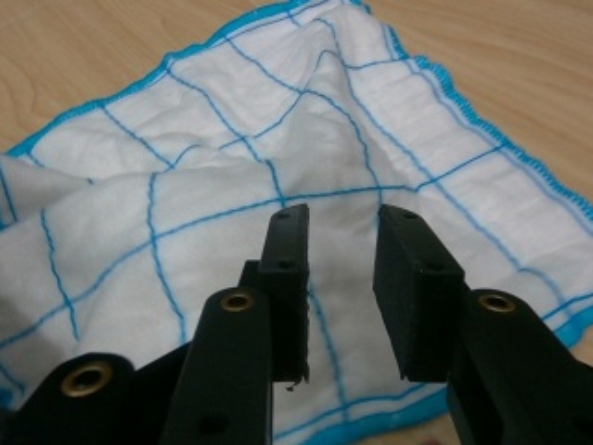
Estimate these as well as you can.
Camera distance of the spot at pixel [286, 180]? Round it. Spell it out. Nineteen centimetres.
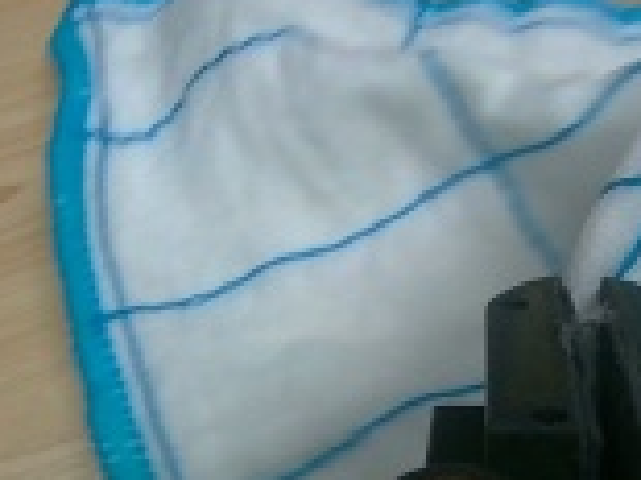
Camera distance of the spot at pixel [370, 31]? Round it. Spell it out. Twenty-one centimetres.
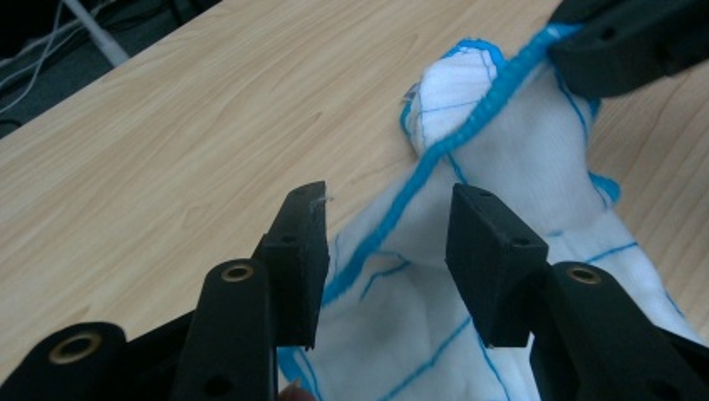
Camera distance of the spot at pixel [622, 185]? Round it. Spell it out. Eighteen centimetres.
